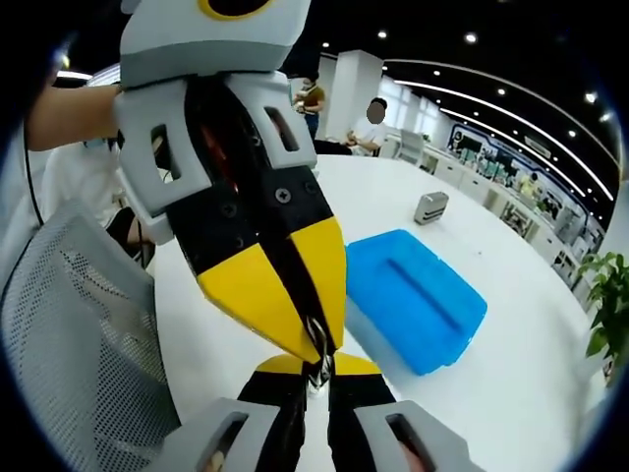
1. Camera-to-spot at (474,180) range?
about 179.2 cm
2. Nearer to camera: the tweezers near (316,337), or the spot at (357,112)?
the tweezers near (316,337)
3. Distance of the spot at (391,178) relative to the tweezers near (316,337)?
about 72.0 cm
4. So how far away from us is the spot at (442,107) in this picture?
about 404.7 cm
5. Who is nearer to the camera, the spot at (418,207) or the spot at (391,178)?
the spot at (418,207)
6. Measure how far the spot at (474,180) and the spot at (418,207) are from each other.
about 221.6 cm
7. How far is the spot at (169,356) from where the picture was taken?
about 14.3 cm
